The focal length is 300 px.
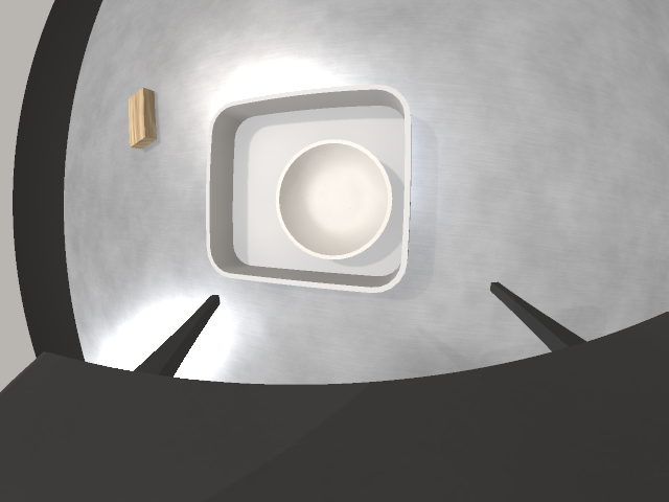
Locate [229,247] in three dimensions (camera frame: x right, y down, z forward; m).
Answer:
(-0.098, -0.003, 0.264)

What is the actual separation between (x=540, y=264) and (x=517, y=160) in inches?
3.40

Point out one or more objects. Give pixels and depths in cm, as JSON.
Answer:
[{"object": "bowl", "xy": [333, 199], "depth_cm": 23.5}, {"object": "block", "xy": [142, 118], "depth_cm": 26.7}, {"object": "tray", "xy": [259, 161], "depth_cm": 25.2}]

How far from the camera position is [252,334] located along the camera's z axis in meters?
0.283

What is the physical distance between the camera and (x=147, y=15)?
0.274 metres

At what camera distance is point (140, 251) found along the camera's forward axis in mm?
315

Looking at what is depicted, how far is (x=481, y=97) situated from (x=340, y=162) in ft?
0.426

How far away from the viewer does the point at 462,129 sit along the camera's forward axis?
0.206 m

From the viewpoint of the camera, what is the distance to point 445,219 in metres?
0.221

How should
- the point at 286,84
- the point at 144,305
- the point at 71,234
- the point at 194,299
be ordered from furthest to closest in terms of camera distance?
the point at 71,234 > the point at 144,305 > the point at 194,299 > the point at 286,84

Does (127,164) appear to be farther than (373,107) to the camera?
Yes

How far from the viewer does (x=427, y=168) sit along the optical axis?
219 millimetres

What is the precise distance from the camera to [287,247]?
0.256m

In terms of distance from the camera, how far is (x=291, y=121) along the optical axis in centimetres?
23.9

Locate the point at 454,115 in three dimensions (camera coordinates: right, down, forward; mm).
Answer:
(95, -108, 206)

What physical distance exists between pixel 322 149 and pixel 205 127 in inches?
5.59

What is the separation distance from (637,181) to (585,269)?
10.2 centimetres

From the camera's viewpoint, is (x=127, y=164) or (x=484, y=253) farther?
(x=127, y=164)
